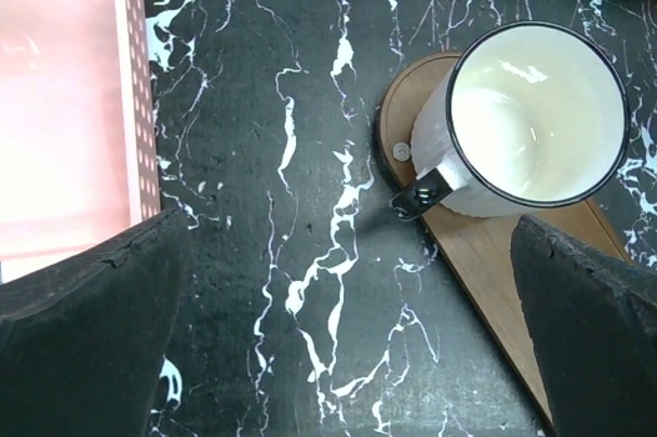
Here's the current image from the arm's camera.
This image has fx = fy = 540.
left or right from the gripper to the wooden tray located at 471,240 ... right
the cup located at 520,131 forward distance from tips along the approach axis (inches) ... 3.6
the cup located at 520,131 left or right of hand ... right
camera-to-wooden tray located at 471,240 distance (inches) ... 13.0
